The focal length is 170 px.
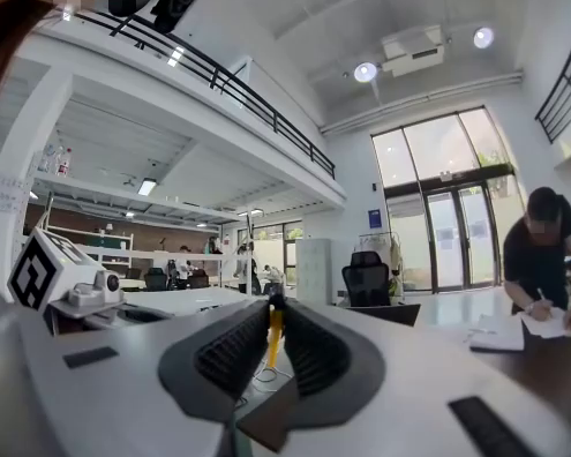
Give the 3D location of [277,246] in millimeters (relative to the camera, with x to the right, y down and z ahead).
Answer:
(-267, 600, 5795)

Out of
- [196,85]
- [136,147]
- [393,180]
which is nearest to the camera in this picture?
[196,85]

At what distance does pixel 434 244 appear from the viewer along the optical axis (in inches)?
129.83

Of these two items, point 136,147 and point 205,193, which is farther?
point 205,193

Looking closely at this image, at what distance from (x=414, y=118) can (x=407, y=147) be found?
86.7 centimetres

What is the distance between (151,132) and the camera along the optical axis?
1597 mm

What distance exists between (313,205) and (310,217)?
1.089 ft

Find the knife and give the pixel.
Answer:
(273, 338)

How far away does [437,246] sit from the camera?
3256mm

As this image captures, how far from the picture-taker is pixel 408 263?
358.9 centimetres

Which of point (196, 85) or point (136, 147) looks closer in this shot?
point (196, 85)

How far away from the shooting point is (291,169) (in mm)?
2495

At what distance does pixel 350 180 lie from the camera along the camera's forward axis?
14.256 feet

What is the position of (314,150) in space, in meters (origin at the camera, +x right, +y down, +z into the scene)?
(0.700, -1.844, 3.868)

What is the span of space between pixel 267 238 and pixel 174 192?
3.435 metres

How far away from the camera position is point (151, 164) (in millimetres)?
2228

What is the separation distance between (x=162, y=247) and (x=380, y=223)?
6601 mm

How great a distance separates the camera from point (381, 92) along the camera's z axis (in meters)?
3.638
